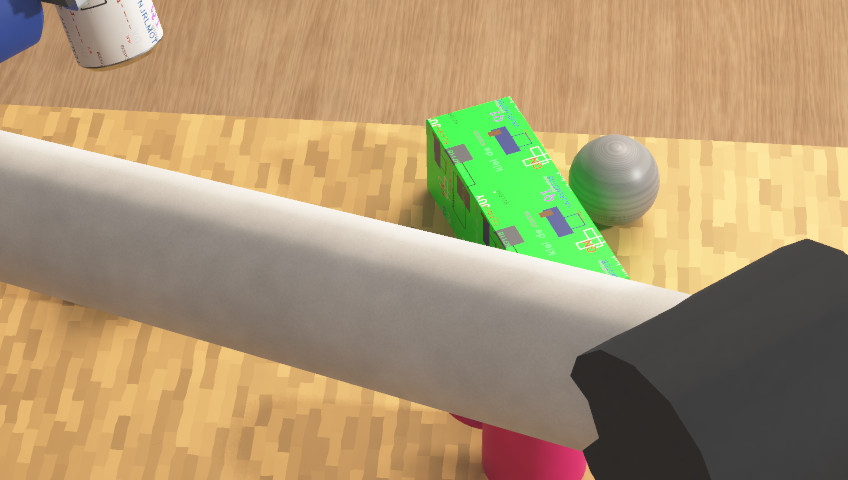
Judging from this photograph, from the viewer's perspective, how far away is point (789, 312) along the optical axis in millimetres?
761

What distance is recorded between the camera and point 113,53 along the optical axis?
1.220 metres

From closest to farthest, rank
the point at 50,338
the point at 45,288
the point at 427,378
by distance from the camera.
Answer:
the point at 427,378 < the point at 45,288 < the point at 50,338

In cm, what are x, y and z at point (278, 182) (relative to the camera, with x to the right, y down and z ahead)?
(-11.0, -4.3, 160.9)

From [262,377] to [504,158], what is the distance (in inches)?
9.19

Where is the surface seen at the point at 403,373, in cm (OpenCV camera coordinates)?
(-0.8, 5.2, 83.8)

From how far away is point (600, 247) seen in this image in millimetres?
1460

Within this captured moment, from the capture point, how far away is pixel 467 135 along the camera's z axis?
5.055 feet

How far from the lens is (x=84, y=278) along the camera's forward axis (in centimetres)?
93.0

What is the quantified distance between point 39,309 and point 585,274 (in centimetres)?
77.8

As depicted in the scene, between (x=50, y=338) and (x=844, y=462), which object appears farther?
(x=50, y=338)

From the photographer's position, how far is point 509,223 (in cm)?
147.7

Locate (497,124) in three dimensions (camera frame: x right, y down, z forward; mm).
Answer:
(53, -84, 1549)

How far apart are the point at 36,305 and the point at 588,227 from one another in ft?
1.302

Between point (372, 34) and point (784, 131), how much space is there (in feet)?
1.828

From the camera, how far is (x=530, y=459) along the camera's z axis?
4.474 ft

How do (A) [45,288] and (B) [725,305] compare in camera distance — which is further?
(A) [45,288]

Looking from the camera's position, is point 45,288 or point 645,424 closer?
point 645,424

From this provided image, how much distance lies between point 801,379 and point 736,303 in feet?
0.123

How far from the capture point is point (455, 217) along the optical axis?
61.16 inches

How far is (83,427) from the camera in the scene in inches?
56.82

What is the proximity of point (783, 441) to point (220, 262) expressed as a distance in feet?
0.849

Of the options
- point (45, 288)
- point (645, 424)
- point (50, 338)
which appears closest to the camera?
point (645, 424)
